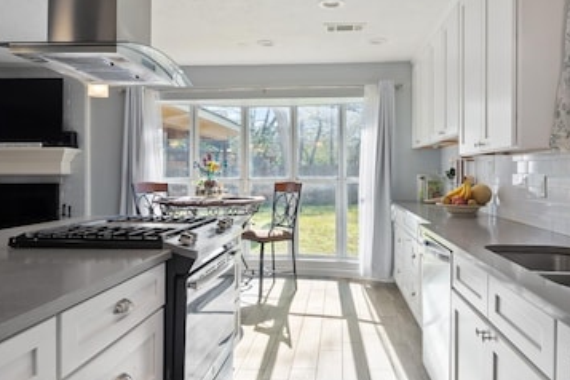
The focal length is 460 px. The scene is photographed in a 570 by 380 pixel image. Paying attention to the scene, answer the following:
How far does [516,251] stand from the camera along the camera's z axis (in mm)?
1857

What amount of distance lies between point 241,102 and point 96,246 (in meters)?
4.01

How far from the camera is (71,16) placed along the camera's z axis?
2.13m

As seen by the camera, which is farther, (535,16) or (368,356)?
(368,356)

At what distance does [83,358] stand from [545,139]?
1.99 meters

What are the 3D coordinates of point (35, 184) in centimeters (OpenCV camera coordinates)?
(-288, -6, 567)

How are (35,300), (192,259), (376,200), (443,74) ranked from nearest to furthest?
(35,300)
(192,259)
(443,74)
(376,200)

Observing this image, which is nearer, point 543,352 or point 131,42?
point 543,352

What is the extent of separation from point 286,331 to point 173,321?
1.88 m

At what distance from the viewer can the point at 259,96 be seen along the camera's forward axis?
525 cm

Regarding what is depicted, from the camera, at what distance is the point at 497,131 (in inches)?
89.3

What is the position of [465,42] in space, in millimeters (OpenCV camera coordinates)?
(1146, -932, 2852)

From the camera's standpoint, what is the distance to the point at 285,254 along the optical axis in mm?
5511

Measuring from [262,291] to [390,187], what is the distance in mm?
1744

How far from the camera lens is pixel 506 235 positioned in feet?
7.15

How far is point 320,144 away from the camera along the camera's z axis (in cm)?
551

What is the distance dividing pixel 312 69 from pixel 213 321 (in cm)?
372

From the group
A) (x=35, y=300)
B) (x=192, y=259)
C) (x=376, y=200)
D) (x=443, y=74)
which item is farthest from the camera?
(x=376, y=200)

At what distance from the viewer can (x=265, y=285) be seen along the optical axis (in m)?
5.04

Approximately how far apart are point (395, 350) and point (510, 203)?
124 cm

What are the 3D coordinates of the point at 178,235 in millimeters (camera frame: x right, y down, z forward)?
(-428, 186, 1926)

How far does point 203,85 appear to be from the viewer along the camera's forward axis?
537 centimetres

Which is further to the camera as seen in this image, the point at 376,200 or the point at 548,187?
the point at 376,200
